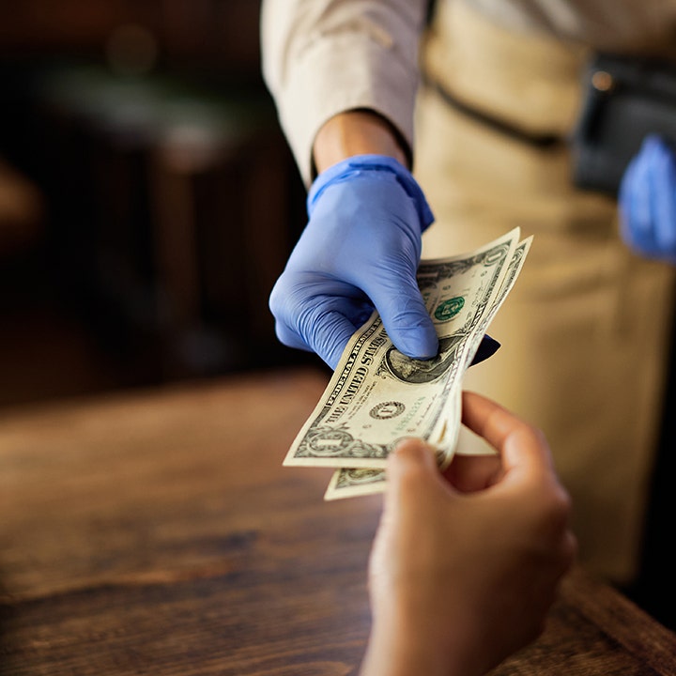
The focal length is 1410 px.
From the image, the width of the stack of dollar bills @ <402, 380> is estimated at 6.5cm.
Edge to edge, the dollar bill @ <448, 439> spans 7.8cm.
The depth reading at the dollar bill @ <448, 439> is 62.5cm.
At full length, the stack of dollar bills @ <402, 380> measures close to 16.1cm.
